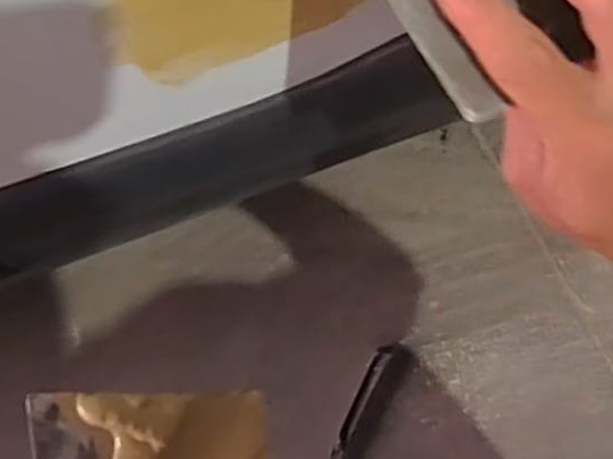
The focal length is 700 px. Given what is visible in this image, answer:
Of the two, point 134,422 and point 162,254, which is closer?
point 134,422

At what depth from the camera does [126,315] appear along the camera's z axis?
0.809m

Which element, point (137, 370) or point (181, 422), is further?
point (137, 370)

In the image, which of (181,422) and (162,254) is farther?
(162,254)

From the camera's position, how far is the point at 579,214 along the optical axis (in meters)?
0.262

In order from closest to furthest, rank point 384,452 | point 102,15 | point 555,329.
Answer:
point 102,15
point 384,452
point 555,329

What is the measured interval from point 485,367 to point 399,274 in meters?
0.142

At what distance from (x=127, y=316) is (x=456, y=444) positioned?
0.393m

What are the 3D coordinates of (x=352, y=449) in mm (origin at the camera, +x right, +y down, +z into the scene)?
(49, 230, 732)

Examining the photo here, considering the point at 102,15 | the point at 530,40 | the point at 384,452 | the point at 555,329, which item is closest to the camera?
the point at 530,40

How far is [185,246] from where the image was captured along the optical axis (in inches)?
33.06

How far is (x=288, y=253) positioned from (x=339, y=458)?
0.801ft

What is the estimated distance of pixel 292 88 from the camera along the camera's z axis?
34.5cm

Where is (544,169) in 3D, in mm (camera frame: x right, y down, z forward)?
(90, -23, 263)

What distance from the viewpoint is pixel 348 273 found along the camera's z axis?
82.5 centimetres

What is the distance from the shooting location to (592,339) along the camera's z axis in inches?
31.47

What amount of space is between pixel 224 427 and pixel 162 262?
604 millimetres

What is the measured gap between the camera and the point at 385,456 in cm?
73.6

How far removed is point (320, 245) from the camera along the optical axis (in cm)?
84.0

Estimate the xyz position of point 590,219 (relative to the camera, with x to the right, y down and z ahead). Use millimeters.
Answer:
(106, -4, 260)

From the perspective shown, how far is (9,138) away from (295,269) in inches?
21.48

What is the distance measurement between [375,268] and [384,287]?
2.5 cm

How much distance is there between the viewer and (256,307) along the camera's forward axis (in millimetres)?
817
